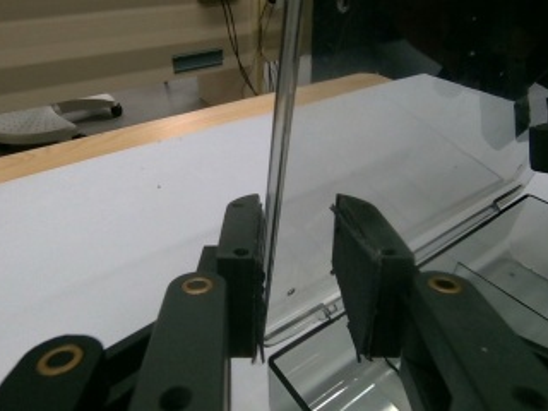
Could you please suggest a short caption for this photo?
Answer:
Robot gripper at a clear plastic box
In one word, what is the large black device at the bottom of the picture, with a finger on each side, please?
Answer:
Gripper
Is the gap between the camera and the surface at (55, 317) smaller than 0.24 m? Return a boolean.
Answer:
True
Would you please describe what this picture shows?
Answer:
A black two-fingered gripper reaches over a white tabletop, with the edge of a clear plastic panel between its fingers and an open transparent container at the lower right.
